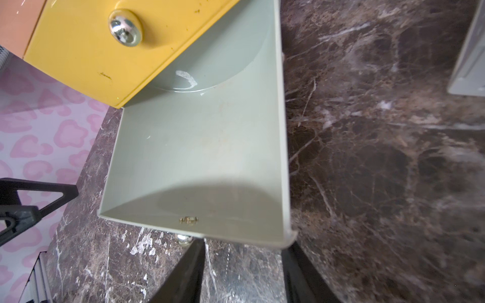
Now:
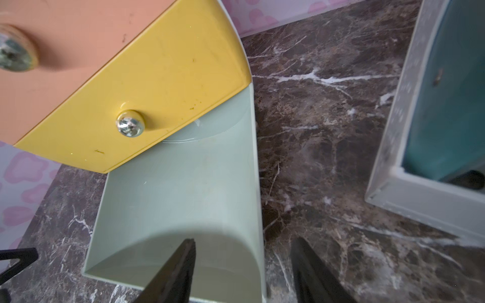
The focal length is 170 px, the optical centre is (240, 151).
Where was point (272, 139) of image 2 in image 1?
[306, 54]
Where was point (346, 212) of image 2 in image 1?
[416, 113]
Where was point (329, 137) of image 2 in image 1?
[386, 31]
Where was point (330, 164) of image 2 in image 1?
[389, 62]
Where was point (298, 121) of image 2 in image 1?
[341, 25]
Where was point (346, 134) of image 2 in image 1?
[415, 20]
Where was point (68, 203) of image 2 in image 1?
[104, 162]
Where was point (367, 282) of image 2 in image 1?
[453, 195]
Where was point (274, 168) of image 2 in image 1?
[308, 85]
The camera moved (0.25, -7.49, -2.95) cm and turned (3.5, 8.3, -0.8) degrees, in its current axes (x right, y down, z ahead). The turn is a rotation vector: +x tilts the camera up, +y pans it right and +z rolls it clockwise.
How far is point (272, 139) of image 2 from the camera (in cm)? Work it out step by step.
In image 1: (306, 54)
Lens distortion: small, but non-square pixels can throw off triangulation
Depth ≈ 24.2 cm
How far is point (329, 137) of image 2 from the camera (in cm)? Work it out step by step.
In image 1: (386, 31)
Lens distortion: small, but non-square pixels can throw off triangulation
Depth ≈ 20.9 cm
